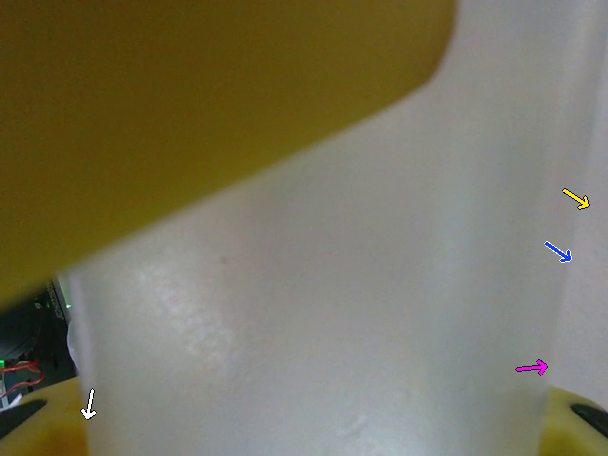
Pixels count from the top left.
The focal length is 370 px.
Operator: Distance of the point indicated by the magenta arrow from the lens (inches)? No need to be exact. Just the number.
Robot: 7
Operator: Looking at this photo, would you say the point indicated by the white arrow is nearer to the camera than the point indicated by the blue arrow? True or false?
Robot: true
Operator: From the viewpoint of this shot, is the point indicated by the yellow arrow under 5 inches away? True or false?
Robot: false
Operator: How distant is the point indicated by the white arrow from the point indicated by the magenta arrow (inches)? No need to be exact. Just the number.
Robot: 8
